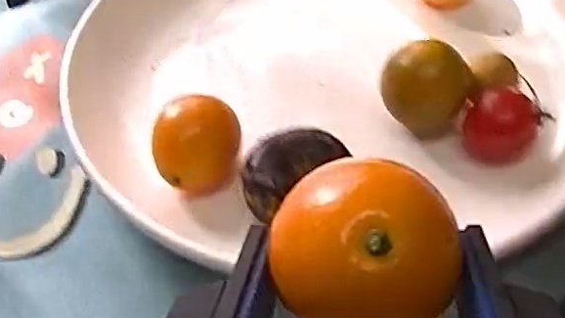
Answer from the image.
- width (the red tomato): 3.2 cm
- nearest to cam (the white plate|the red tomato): the red tomato
